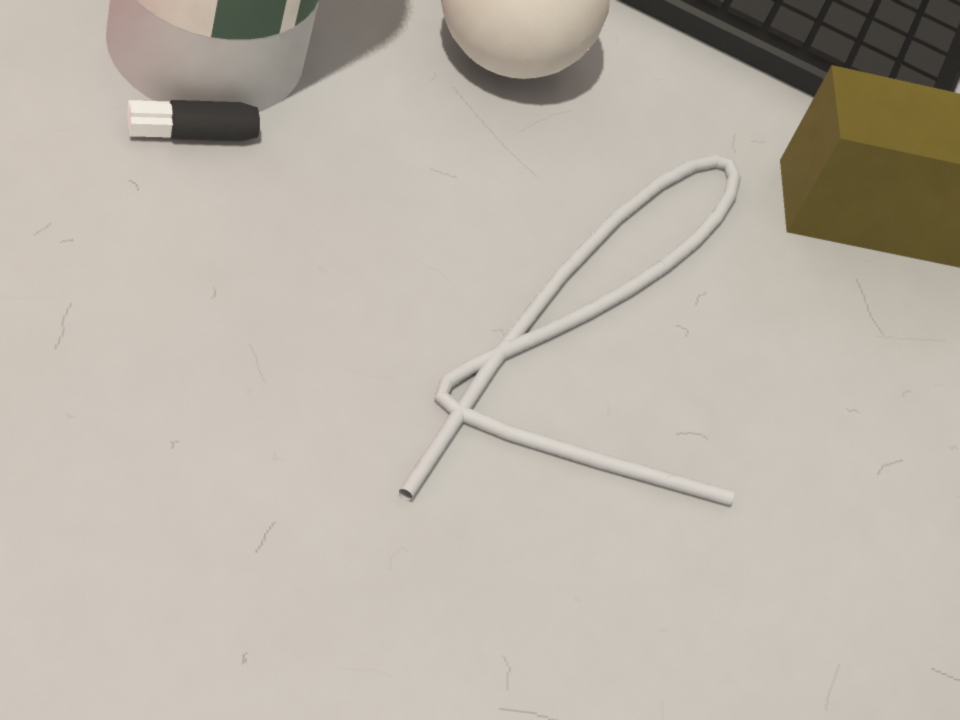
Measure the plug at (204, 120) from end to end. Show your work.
Actual size: about 4.7 cm
Edges: (128, 118), (259, 122)
Size in the image = sqrt((259 - 128)^2 + (122 - 118)^2) = 131 px
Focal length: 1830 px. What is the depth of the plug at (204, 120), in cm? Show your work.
Depth = focal length * actual size / size in the image = 1830 * 4.7 / 131 = 65.7 cm
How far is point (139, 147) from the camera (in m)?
0.663
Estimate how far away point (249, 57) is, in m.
0.661
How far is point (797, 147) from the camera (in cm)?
72.7
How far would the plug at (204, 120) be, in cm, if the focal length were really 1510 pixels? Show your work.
Depth = focal length * actual size / size in the image = 1510 * 4.7 / 131 = 54.2 cm
